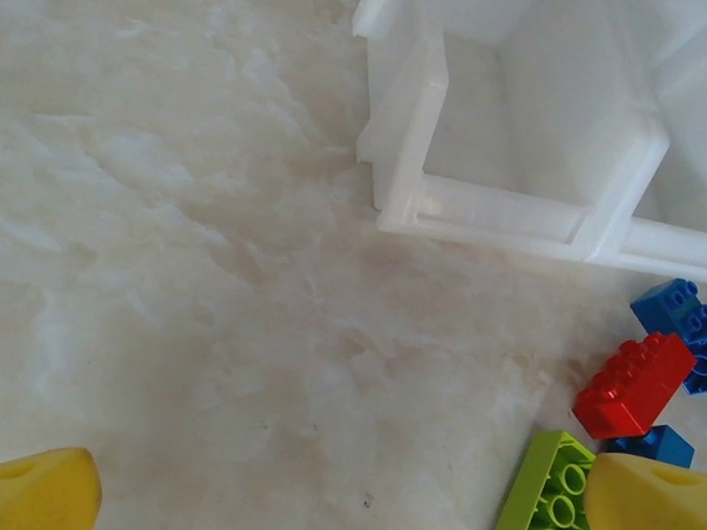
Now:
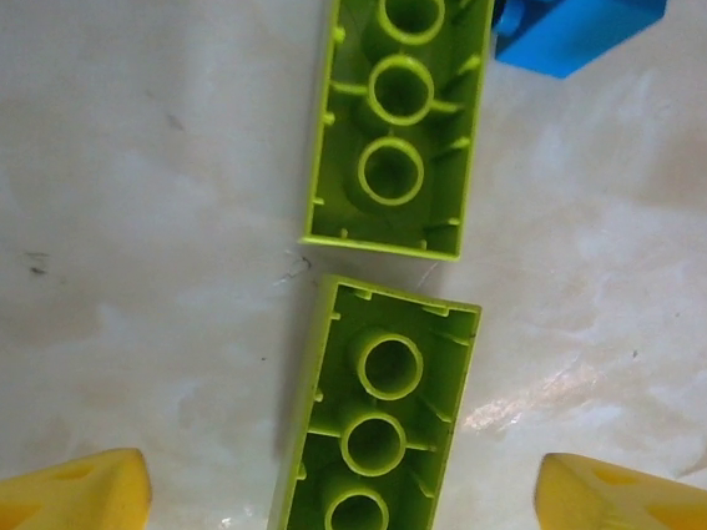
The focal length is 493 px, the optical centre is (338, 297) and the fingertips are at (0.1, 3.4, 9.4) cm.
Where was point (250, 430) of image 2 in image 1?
out of view
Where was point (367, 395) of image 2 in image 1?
out of view
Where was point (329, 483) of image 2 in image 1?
out of view
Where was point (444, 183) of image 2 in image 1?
out of view
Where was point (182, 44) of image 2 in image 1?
[464, 434]
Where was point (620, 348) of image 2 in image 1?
out of view
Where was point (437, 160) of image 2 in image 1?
out of view
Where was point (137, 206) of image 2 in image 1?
[420, 496]
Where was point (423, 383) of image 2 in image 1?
out of view
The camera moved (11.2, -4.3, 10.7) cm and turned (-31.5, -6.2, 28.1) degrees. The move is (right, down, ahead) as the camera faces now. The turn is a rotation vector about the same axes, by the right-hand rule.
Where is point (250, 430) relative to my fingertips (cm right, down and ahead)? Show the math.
In image 1: out of view, so can't triangulate
Estimated depth ≈ 11.6 cm
Right of the camera = (x - centre x) * depth / focal length = (250 - 338) * 11.6 / 493 = -2.1 cm
Down from the camera = (y - centre y) * depth / focal length = (430 - 297) * 11.6 / 493 = 3.1 cm
From the fingertips = (right, down, depth) - fingertips = (-2.1, 3.1, 11.6) - (0.1, 3.4, 9.4) = (-2.2, -0.3, 2.2) cm
Would the fingertips close on that exact spot? no
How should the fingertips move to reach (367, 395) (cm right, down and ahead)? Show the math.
In image 1: out of view, so can't triangulate
Estimated depth ≈ 10.9 cm
Right of the camera = (x - centre x) * depth / focal length = (367 - 338) * 10.9 / 493 = 0.6 cm
Down from the camera = (y - centre y) * depth / focal length = (395 - 297) * 10.9 / 493 = 2.2 cm
From the fingertips = (right, down, depth) - fingertips = (0.6, 2.2, 10.9) - (0.1, 3.4, 9.4) = (0.5, -1.2, 1.5) cm
Would the fingertips close on that exact spot? no
